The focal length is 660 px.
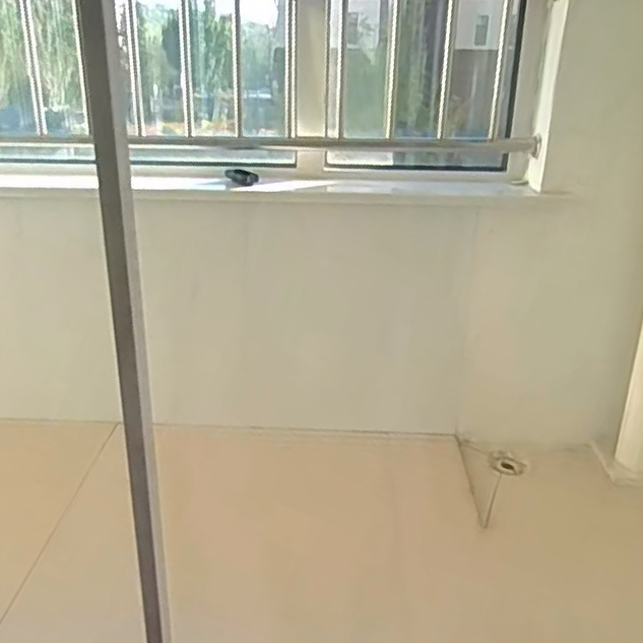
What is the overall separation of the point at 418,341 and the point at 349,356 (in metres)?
0.202

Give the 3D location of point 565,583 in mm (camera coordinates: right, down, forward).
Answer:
(541, 582, 1496)

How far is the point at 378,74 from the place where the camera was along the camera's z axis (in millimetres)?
1693

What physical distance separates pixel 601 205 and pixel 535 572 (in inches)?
35.18

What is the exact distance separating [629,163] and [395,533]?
1055mm

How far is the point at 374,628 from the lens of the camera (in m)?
1.409

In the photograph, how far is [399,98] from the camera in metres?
1.708

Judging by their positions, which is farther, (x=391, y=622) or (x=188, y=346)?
(x=188, y=346)

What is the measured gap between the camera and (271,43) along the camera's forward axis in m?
1.635

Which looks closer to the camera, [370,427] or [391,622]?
[391,622]

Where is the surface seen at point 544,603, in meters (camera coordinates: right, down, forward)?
(0.485, 0.612, 1.461)

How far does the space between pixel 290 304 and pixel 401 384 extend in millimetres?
405

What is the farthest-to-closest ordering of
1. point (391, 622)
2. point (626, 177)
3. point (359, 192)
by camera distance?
1. point (359, 192)
2. point (626, 177)
3. point (391, 622)

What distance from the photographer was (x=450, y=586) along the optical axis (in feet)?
4.795

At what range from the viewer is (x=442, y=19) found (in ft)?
5.263

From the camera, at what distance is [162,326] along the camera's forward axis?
1.770 metres

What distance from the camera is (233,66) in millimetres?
1644

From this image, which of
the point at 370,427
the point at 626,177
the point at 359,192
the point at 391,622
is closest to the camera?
the point at 391,622

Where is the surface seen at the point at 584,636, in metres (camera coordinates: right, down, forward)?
(0.553, 0.662, 1.419)

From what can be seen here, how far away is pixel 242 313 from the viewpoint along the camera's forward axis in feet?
6.082

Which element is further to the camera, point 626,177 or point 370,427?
point 370,427

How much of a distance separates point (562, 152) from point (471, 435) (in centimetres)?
82.6

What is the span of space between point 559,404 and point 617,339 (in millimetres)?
242
